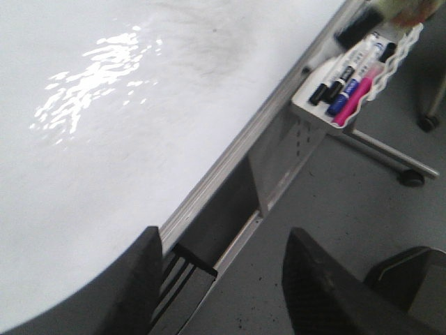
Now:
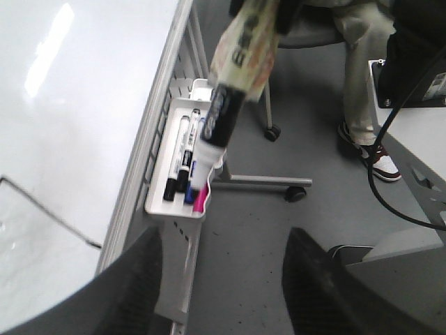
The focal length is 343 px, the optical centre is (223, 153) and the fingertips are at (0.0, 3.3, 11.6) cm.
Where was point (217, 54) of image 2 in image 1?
out of view
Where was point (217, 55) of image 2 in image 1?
out of view
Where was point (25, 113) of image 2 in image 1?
out of view
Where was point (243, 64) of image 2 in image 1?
out of view
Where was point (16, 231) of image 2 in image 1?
[222, 42]
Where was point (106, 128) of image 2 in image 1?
out of view
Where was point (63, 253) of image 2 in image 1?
[245, 80]
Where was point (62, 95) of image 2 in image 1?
out of view
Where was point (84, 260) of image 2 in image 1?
[255, 95]
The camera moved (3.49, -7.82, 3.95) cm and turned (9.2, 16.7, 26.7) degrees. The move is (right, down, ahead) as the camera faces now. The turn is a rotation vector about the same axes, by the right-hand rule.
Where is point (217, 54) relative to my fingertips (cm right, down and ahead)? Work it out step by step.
In image 1: out of view, so can't triangulate
Depth ≈ 15.9 cm
Right of the camera = (x - centre x) × depth / focal length = (217 - 223) × 15.9 / 343 = -0.3 cm
Down from the camera = (y - centre y) × depth / focal length = (54 - 153) × 15.9 / 343 = -4.6 cm
Offset = (right, down, depth) - fingertips = (-0.3, -4.6, 15.9) - (0.0, 3.3, 11.6) = (-0.3, -7.9, 4.3) cm
Between the fingers? no
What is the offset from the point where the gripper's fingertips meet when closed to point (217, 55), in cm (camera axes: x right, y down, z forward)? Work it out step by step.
In image 1: out of view, so can't triangulate
Depth ≈ 15.9 cm
Right of the camera = (x - centre x) × depth / focal length = (217 - 223) × 15.9 / 343 = -0.3 cm
Down from the camera = (y - centre y) × depth / focal length = (55 - 153) × 15.9 / 343 = -4.5 cm
Offset = (right, down, depth) - fingertips = (-0.3, -4.5, 15.9) - (0.0, 3.3, 11.6) = (-0.3, -7.8, 4.3) cm
Between the fingers? no
